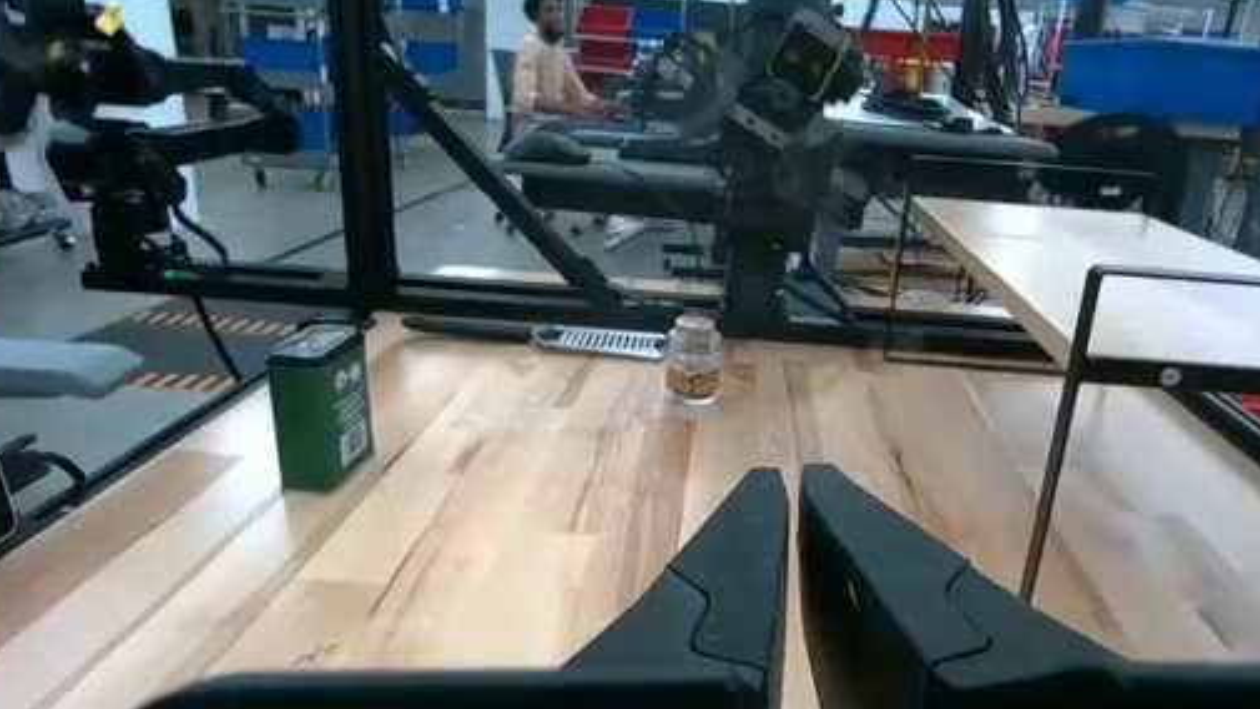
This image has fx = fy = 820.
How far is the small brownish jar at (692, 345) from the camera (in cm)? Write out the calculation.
Actual span ≈ 6.7 cm
Edges: (692, 313), (692, 403)
Span in pixels = 403 - 313 = 90 px
Distance from the camera = focal length · actual span / span in pixels = 820 · 6.7 / 90 = 61.0 cm
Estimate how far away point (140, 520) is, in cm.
41.8
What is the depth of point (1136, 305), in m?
0.385
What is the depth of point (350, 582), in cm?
38.2
